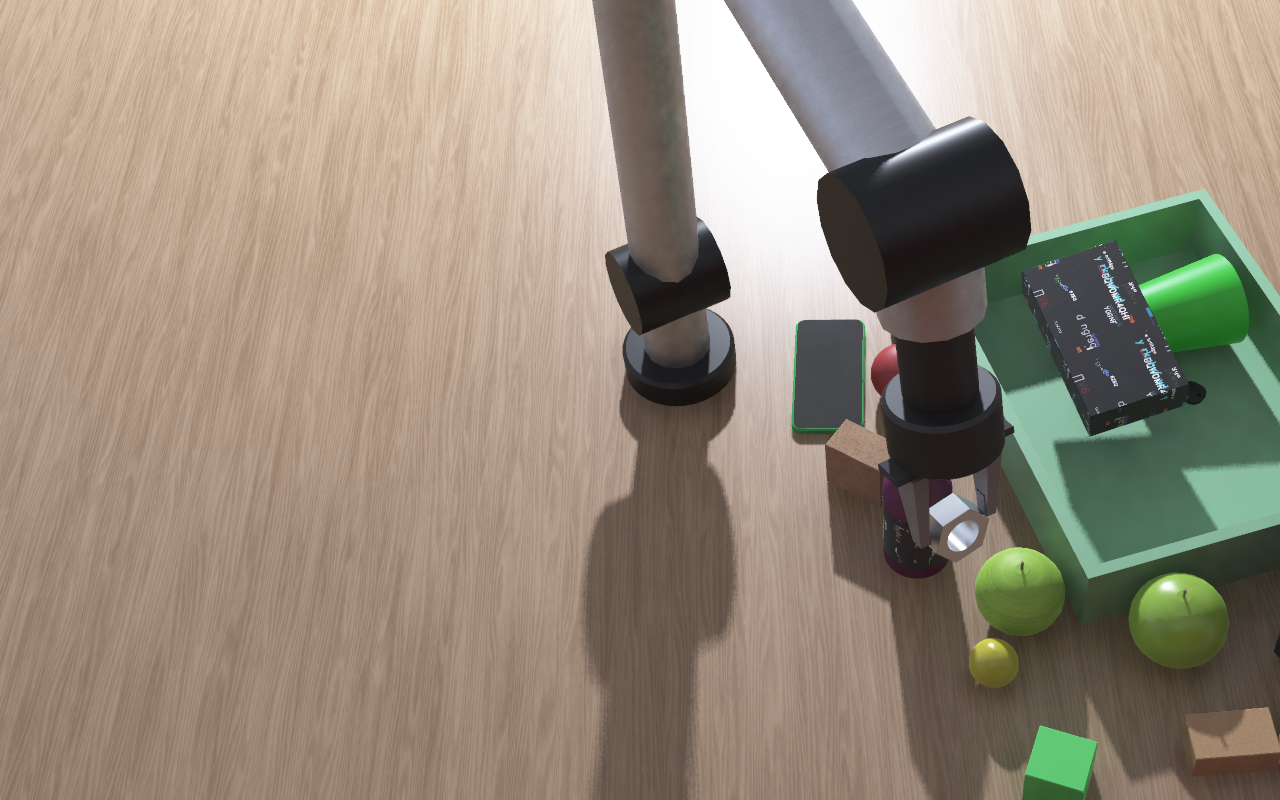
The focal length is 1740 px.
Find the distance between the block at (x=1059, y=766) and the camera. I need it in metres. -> 1.42
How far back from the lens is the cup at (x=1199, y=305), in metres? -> 1.67
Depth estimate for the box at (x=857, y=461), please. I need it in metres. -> 1.63
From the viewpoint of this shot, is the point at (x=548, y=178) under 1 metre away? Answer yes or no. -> no
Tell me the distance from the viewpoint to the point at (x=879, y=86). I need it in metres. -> 1.03
